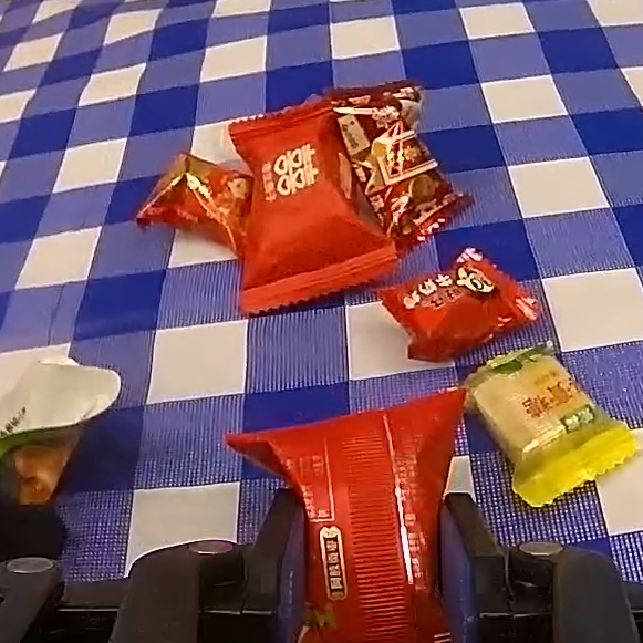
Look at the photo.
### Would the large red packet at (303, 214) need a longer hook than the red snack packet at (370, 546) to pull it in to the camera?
yes

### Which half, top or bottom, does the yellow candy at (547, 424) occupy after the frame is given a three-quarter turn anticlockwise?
bottom

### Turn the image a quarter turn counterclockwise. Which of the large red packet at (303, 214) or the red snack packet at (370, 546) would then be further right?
the red snack packet

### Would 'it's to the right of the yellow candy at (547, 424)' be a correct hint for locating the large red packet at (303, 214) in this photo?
no

